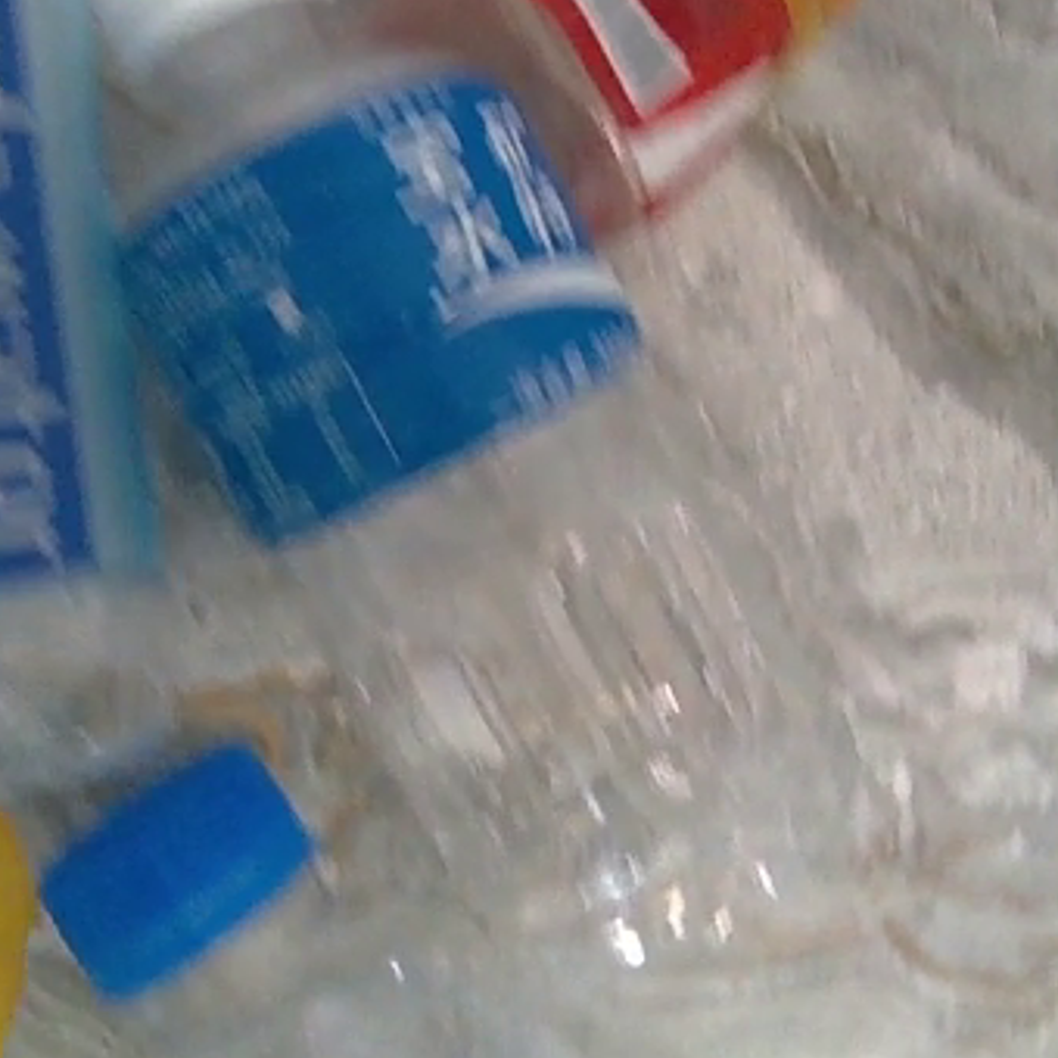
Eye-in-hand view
**Question:** Please say whether the blue cap near (188, 857) is narrow enough for gripper fingers that open to 0.04 m.
A) Yes B) No
**Answer:** A

**Question:** Left or right: in which direction does the blue cap near (188, 857) need to move to be horizontally centred, with the camera kept still?
A) left B) right
**Answer:** B

